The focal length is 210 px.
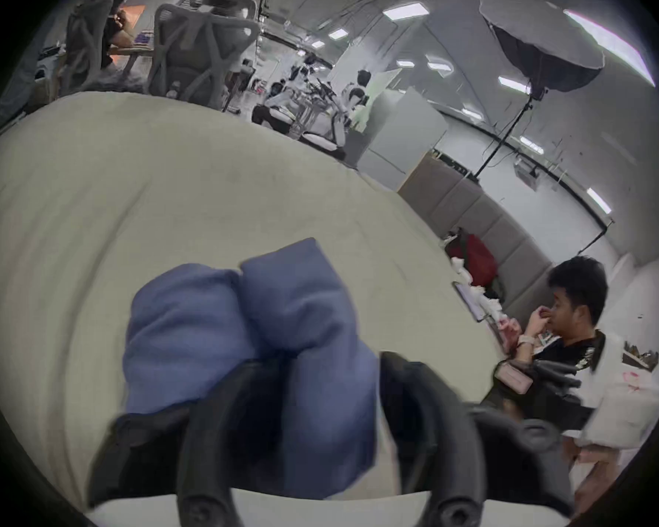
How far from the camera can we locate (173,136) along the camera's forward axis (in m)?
0.326

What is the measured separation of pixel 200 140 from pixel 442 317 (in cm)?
67.1

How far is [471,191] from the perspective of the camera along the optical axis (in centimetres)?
88.2

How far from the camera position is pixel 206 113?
22.65 inches

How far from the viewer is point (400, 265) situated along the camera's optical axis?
0.457 m

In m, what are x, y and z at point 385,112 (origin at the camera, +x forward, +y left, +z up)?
(2.642, -0.854, 2.333)

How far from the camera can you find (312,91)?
260.3 centimetres

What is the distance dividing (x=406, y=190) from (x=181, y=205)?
1288 mm

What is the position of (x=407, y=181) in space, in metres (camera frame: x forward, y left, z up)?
(1.239, -0.504, 0.534)

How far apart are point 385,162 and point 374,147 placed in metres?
0.325

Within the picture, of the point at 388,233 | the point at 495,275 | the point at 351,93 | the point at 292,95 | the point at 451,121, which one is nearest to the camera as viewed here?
the point at 388,233

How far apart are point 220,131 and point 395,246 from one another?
0.597 m

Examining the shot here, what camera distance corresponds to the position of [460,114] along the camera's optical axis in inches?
212.77

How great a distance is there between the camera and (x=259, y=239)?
10.21 inches

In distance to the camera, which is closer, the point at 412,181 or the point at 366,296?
the point at 366,296

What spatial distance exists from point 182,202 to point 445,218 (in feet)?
3.685

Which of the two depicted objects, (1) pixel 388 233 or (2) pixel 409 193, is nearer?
(1) pixel 388 233

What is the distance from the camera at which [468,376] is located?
0.968ft

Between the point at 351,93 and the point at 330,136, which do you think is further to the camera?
the point at 330,136

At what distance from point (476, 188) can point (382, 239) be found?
2.562ft

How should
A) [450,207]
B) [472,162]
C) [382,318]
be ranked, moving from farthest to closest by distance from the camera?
[472,162]
[450,207]
[382,318]

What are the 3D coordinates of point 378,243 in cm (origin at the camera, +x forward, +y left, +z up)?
(47.5, -11.3, 4.7)

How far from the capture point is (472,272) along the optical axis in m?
0.737
